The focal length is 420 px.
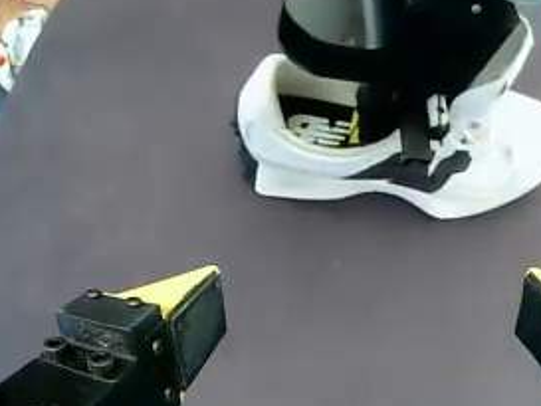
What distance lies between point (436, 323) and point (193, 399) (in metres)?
0.210

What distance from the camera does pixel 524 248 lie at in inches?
12.90

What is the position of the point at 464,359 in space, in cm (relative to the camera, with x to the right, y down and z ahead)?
(15.2, 13.9, 30.7)

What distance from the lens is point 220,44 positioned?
40.3 cm

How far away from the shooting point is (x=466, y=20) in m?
0.159

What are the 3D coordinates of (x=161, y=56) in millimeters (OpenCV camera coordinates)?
(-118, -144, 403)

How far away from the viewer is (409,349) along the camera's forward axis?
0.315 metres

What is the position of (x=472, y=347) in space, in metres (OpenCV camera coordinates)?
(0.160, 0.130, 0.309)

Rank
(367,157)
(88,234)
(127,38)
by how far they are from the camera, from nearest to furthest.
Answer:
(367,157)
(88,234)
(127,38)

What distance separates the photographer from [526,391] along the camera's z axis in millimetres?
292

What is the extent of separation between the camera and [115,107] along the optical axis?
0.389 m

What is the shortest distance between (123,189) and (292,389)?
22.0 centimetres

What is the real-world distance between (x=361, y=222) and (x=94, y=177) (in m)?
0.247

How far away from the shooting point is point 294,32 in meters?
0.194

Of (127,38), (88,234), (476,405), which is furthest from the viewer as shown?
(127,38)

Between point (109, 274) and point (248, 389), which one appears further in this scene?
point (109, 274)

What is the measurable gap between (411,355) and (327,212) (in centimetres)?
13.9

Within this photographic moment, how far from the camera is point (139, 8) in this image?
42.3 centimetres

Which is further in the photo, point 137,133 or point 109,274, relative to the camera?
point 137,133

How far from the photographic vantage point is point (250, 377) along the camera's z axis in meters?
0.318

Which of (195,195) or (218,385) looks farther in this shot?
(195,195)

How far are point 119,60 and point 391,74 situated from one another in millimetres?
313

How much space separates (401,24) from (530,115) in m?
0.208
